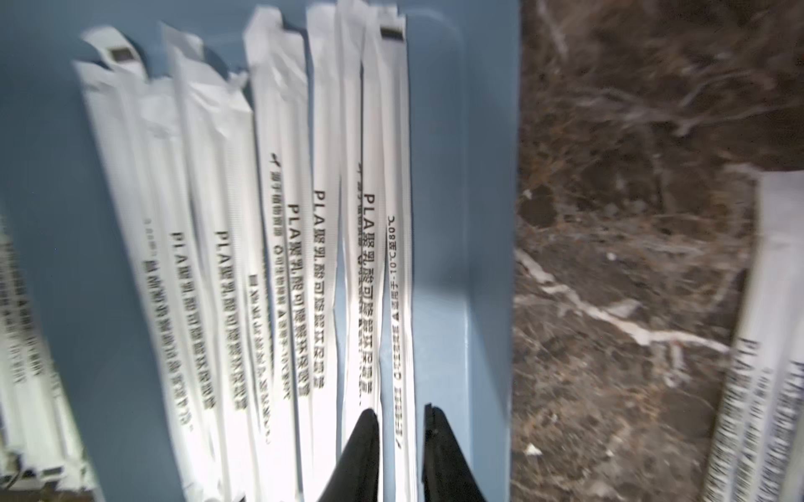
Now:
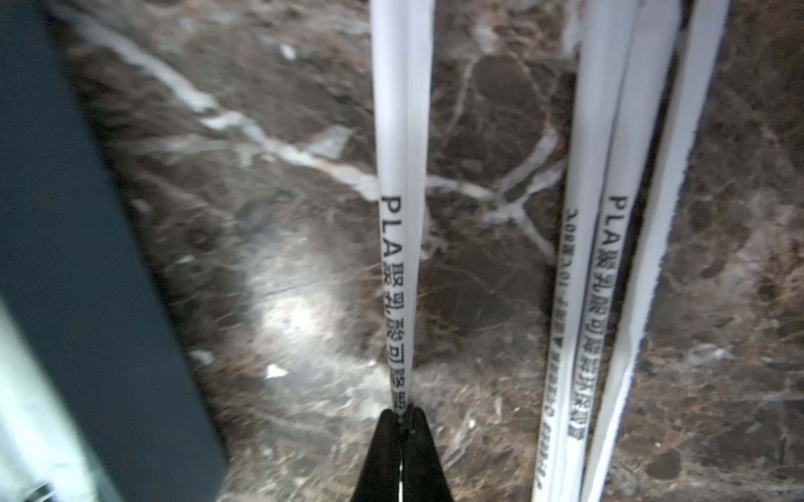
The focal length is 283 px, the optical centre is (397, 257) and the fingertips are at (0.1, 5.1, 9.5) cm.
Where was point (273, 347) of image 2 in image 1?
[536, 432]
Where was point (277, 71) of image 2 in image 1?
[600, 266]
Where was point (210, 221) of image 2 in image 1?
[524, 345]
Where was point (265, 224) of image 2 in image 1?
[561, 351]
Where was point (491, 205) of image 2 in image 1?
[729, 357]
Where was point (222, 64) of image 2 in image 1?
[566, 259]
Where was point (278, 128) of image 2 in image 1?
[590, 296]
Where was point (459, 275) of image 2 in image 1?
[694, 400]
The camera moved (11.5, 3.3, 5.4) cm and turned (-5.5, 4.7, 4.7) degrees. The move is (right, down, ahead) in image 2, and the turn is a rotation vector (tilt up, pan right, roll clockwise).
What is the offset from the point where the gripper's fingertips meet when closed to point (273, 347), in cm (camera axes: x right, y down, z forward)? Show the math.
Same point in image 1: (536, 432)
Lens distortion: small
Corrected for the turn = (536, 432) rotated by (5.5, -4.7, -4.7) degrees = (514, 381)
Parallax in x = 514 - 273 = 241 px
Pixels from centre = 514 - 397 = 117 px
Depth = (focal length · move right - pixels from centre · move ahead) / parallax = (283 · 11.5 - 117 · 5.4) / 241 = (3254.5 - 631.8) / 241 = 2622.7 / 241 = 10.9 cm
Right of the camera ≈ -4.8 cm
Down from the camera ≈ 3.2 cm
From the fingertips = (right, down, depth) - fingertips = (-4.8, 3.2, 10.9) - (0.1, 5.1, 9.5) = (-4.9, -1.9, 1.4) cm
Is that point where the fingertips would close? no
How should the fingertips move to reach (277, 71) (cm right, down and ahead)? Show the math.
Same point in image 1: (600, 266)
Lens distortion: small
Corrected for the turn = (600, 266) rotated by (5.5, -4.7, -4.7) degrees = (566, 224)
Parallax in x = 566 - 277 = 289 px
Pixels from centre = 566 - 397 = 169 px
Depth = (focal length · move right - pixels from centre · move ahead) / parallax = (283 · 11.5 - 169 · 5.4) / 289 = (3254.5 - 912.6) / 289 = 2341.9 / 289 = 8.1 cm
Right of the camera ≈ -3.5 cm
Down from the camera ≈ -5.0 cm
From the fingertips = (right, down, depth) - fingertips = (-3.5, -5.0, 8.1) - (0.1, 5.1, 9.5) = (-3.6, -10.1, -1.4) cm
Is that point where the fingertips would close? no
